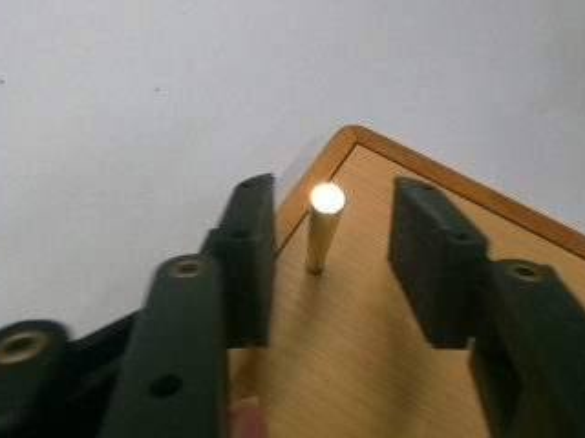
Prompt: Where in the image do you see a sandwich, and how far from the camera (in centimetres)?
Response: I can't spot any sandwich.

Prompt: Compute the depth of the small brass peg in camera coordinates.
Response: 10.2cm

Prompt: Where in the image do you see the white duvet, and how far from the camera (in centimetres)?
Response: There isn't a white duvet in this view.

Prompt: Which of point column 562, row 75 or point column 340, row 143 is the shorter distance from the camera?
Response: point column 340, row 143

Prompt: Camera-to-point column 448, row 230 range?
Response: 7.7cm

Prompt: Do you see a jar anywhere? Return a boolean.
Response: false

